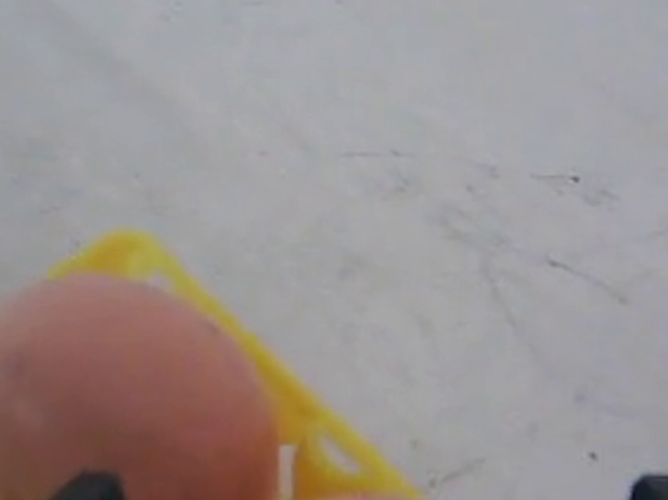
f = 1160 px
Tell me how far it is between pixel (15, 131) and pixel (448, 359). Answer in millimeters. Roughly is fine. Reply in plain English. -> Roughly 132 millimeters.
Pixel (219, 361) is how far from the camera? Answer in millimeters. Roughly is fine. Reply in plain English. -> The camera is 161 millimeters from pixel (219, 361).
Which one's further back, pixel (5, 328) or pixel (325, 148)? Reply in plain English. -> Looks like pixel (325, 148).
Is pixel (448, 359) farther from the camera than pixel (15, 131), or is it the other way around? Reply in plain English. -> pixel (15, 131)
